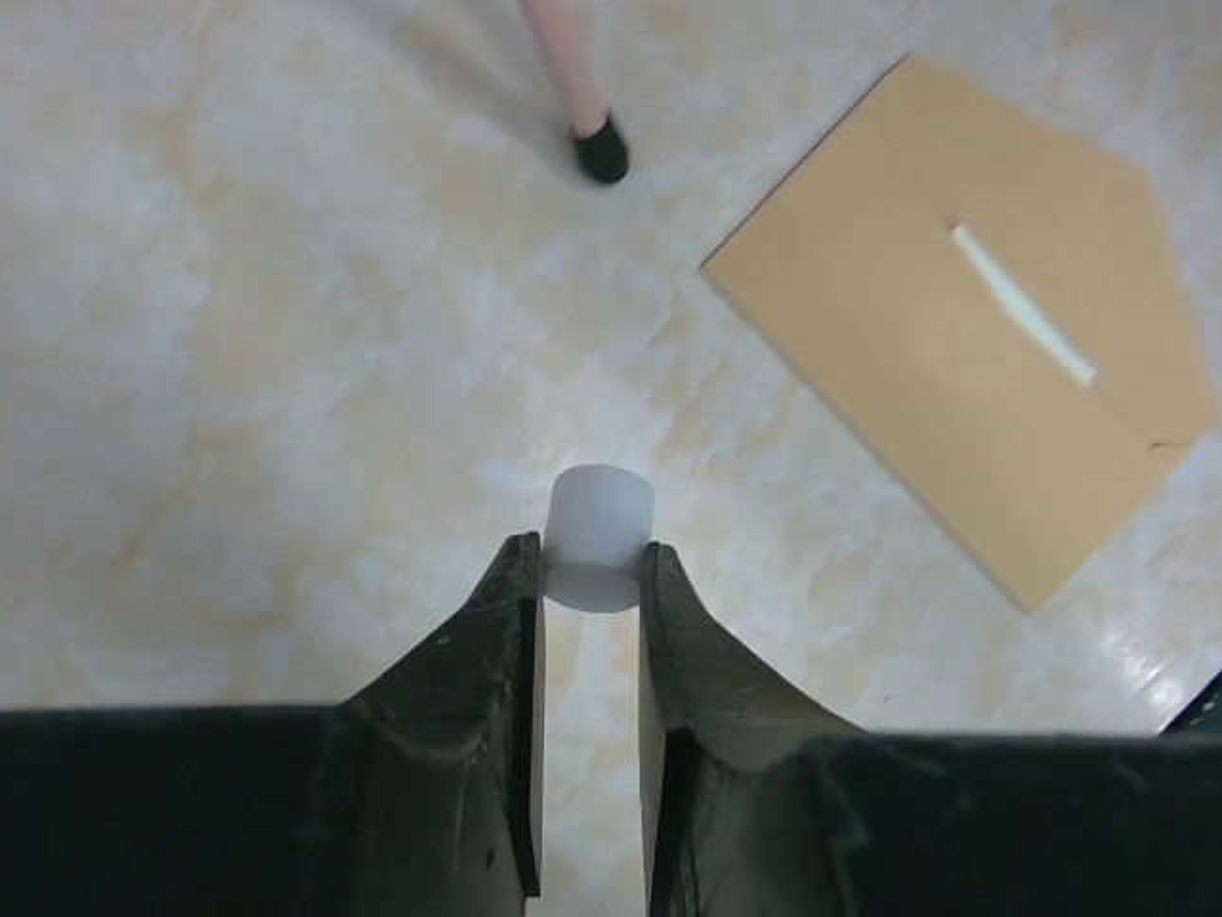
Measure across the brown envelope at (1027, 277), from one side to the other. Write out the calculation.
Physical size ≈ 17.2 cm
Edge pixels: (866, 439), (1136, 169)
Apparent size = √((1136 − 866)² + (439 − 169)²) = 382 px
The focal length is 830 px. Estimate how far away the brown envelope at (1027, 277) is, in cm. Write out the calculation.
Depth = focal length × physical size ÷ apparent size = 830 × 17.2 ÷ 382 = 37.4 cm
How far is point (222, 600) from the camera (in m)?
0.326
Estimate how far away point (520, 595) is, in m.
0.113
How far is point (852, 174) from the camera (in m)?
0.344
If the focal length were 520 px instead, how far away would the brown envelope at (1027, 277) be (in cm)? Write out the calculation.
Depth = focal length × physical size ÷ apparent size = 520 × 17.2 ÷ 382 = 23.4 cm
